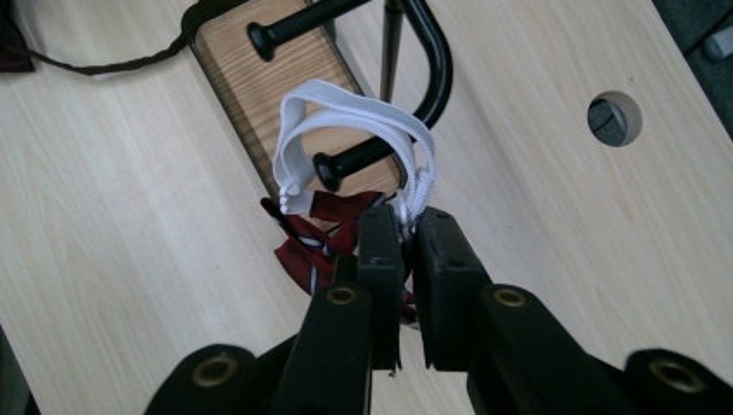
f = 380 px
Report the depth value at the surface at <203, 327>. ~29.5cm
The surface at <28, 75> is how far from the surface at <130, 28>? ~8.8cm
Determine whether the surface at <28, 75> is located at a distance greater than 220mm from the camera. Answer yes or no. yes
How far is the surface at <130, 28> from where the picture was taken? ~30.6cm
